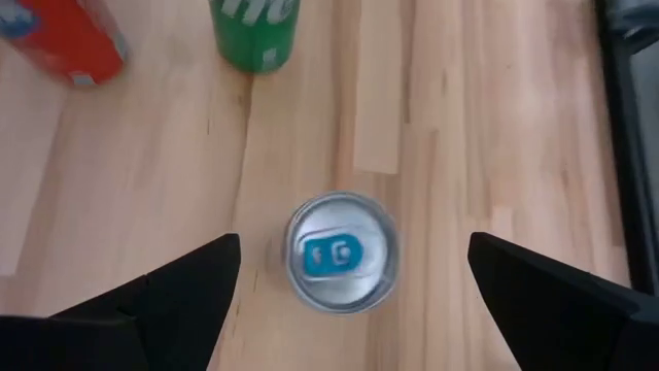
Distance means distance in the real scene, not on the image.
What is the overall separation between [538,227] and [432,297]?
133 millimetres

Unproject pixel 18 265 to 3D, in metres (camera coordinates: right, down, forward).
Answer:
(-0.211, 0.053, 0.225)

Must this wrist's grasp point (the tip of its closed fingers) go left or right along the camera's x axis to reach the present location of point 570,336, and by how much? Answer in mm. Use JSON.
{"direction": "right", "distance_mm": 39}

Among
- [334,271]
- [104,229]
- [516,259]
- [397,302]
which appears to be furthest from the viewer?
[397,302]

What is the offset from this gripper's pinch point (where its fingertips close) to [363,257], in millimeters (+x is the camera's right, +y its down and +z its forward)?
(5, 11, 33)

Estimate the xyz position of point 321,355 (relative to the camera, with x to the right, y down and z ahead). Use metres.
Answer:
(-0.004, 0.128, 0.254)

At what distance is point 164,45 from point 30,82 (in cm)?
10.2

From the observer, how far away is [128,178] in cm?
25.3

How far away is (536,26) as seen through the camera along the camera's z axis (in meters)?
0.381

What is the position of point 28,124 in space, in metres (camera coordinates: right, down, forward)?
(-0.223, -0.048, 0.247)

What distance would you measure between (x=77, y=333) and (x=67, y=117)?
0.274m

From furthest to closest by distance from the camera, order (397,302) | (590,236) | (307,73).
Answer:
1. (590,236)
2. (307,73)
3. (397,302)

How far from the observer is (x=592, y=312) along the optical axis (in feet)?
0.204

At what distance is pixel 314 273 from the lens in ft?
0.452

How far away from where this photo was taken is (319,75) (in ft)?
1.009

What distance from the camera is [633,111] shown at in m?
0.357

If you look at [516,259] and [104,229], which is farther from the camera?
[104,229]

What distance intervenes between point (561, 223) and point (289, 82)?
0.298 metres

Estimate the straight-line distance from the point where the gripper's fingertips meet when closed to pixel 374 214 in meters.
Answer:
0.040

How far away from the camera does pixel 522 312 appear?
0.081 metres

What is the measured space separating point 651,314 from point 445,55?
0.336 m

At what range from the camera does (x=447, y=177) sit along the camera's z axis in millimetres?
312

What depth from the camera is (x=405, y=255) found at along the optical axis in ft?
0.939

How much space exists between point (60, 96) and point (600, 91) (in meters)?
0.538

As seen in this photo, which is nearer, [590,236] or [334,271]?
[334,271]

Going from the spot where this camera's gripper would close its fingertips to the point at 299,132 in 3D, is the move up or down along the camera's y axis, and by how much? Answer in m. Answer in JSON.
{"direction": "up", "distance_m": 0.067}
